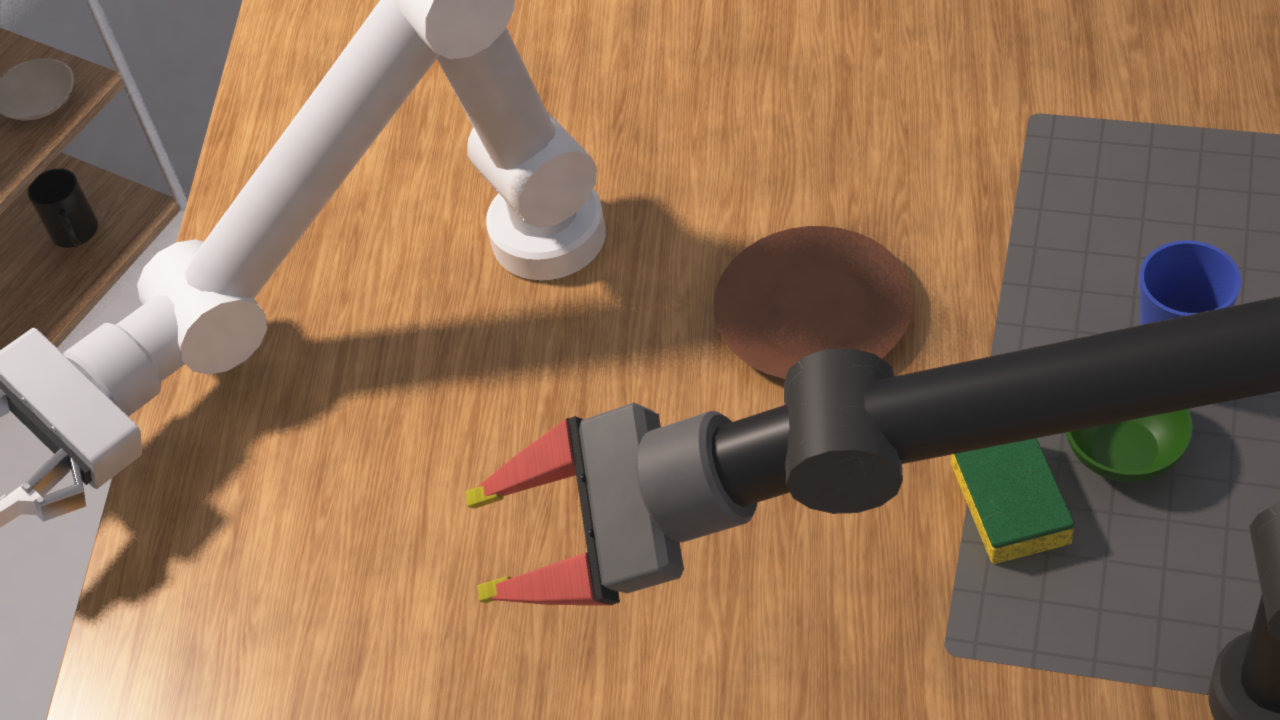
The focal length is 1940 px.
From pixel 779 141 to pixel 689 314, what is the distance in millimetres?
204

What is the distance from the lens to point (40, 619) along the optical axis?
2.620 metres

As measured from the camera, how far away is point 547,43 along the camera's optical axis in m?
1.808

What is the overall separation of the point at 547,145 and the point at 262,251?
238mm

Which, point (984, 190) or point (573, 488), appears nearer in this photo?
point (573, 488)

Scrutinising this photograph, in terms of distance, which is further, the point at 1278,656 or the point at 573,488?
the point at 573,488

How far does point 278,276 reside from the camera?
5.476ft

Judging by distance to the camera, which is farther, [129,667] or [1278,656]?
[129,667]

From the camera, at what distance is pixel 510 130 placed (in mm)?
1506

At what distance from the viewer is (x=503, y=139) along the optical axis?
151.4 cm

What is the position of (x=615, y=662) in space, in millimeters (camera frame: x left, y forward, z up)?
(18, 1405, -219)

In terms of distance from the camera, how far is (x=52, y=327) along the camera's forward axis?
2916mm

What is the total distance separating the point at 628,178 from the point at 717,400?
0.840 feet

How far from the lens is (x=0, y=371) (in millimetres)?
1475

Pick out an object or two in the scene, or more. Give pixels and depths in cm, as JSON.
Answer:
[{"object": "sponge", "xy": [1013, 499], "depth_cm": 141.7}]

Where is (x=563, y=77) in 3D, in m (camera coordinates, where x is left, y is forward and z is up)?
(0.070, 1.778, 0.258)

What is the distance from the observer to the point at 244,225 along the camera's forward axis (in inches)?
58.73

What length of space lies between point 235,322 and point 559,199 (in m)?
0.276
